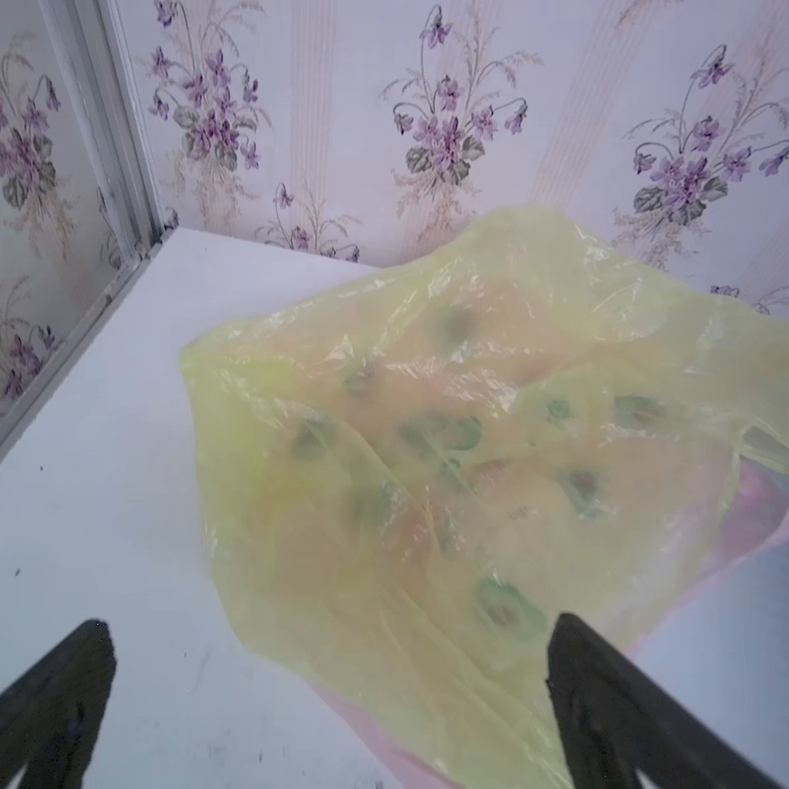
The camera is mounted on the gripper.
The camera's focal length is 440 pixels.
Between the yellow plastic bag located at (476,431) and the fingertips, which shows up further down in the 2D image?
the fingertips
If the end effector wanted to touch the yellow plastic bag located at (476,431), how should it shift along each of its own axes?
right: 112 millimetres, down: 92 millimetres, forward: 226 millimetres
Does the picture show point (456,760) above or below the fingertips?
below
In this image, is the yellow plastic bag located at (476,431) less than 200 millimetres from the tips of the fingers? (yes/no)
no
